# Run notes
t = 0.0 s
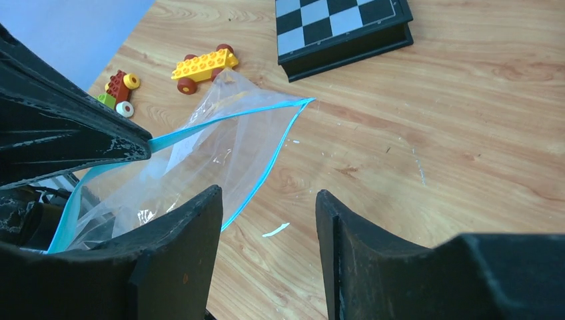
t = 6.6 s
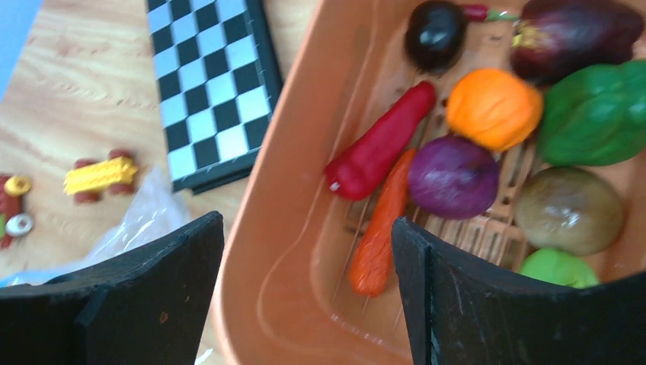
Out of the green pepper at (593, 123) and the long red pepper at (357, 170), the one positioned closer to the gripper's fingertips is the long red pepper.
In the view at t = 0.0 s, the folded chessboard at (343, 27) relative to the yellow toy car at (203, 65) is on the right.
